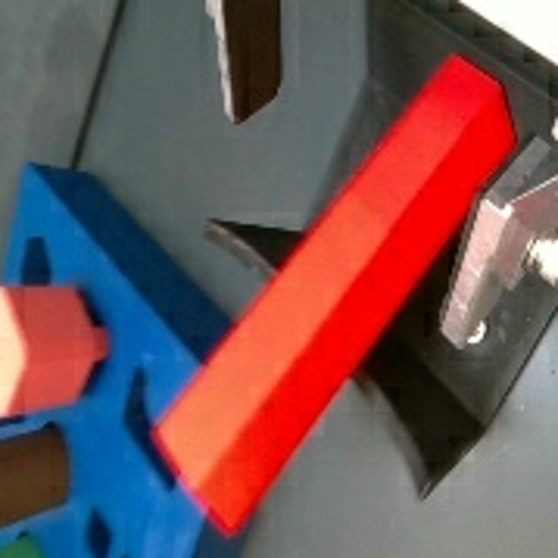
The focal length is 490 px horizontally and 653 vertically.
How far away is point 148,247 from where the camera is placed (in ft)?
1.092

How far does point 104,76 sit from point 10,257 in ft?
0.400

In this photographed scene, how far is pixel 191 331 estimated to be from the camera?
10.71 inches

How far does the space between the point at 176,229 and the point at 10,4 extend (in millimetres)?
169

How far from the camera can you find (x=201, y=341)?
268 mm

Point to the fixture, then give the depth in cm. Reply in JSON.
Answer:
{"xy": [453, 403], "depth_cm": 20.4}

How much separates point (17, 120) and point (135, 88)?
9.8cm

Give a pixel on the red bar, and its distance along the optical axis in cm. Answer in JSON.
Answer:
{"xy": [331, 279], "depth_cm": 16.2}

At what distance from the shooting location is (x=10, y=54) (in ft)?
1.203

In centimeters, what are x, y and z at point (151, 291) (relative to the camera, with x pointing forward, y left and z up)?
(28.8, 7.3, -0.6)

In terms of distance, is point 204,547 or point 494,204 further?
point 204,547

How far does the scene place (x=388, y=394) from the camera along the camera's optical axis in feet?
0.588

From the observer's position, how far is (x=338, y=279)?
16.2 centimetres

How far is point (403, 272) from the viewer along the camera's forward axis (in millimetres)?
170

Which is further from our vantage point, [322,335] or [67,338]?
[67,338]

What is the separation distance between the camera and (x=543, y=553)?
19.6 centimetres

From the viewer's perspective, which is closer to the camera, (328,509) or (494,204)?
(494,204)

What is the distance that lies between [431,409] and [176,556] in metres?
0.153

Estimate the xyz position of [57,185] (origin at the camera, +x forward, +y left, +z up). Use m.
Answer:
(0.345, 0.151, 0.048)
